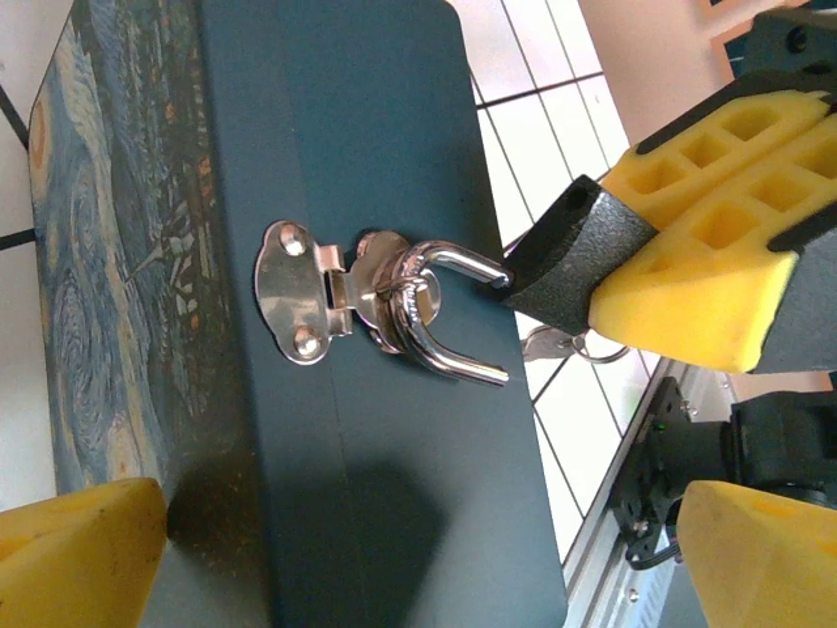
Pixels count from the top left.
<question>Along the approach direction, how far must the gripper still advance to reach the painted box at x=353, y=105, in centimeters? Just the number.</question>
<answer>4.0</answer>
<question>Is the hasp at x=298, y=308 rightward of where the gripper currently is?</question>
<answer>no</answer>
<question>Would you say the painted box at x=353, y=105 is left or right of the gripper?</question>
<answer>left</answer>
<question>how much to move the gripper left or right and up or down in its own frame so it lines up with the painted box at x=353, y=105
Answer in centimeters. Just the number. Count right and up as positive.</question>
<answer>(-1.4, 6.5)</answer>
